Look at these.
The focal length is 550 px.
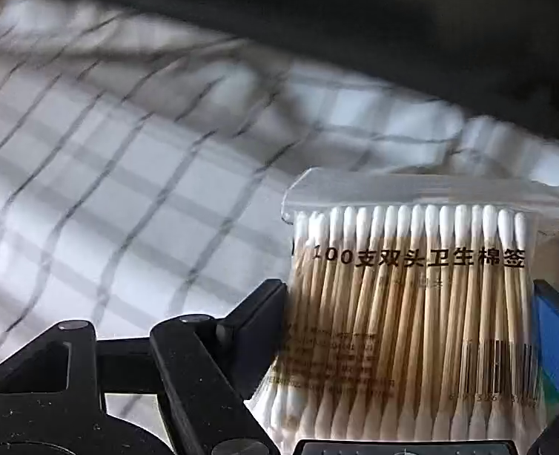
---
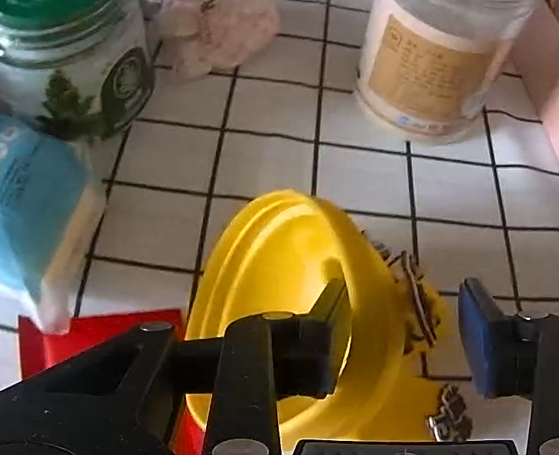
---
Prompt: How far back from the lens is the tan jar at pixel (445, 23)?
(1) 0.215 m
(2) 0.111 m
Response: 1

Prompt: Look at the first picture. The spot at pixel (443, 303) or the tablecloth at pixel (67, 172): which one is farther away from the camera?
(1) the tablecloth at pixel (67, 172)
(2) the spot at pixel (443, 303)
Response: 1

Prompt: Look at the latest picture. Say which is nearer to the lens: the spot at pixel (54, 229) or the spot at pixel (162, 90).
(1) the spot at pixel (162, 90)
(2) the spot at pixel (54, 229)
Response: 2

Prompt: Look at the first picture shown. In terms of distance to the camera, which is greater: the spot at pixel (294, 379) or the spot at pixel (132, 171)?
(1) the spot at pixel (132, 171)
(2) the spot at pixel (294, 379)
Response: 1

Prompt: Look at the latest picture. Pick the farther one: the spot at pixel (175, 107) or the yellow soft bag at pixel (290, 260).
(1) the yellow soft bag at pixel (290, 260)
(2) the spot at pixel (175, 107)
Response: 2

